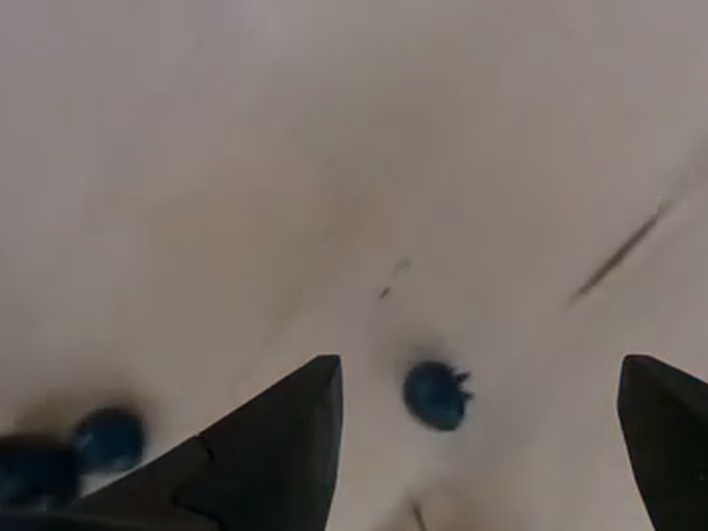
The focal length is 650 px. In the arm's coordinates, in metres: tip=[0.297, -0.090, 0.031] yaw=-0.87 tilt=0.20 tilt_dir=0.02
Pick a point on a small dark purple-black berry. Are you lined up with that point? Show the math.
Small dark purple-black berry: at (436, 393)
Where the gripper would land: (420, 305)
Error right in the image ~ 0.004 m
Error up in the image ~ -0.023 m
Image right, in the arm's axes = (cos(yaw), sin(yaw)) = (cos(-0.87), sin(-0.87)) = (0.645, -0.764)
Image up, in the arm's axes = (-sin(yaw), cos(yaw)) = (0.764, 0.645)
Move = error right * image right + error up * image up = 0.004 * (0.645, -0.764) + (-0.023) * (0.764, 0.645) = (-0.015, -0.018) m
Target = tip + move = (0.297, -0.090) + (-0.015, -0.018) = (0.282, -0.108) m
Length of the move = sqrt((-0.015)**2 + (-0.018)**2) = 0.023 m
Lined up (within 0.02 m)? 0.023 >= 0.02, so no
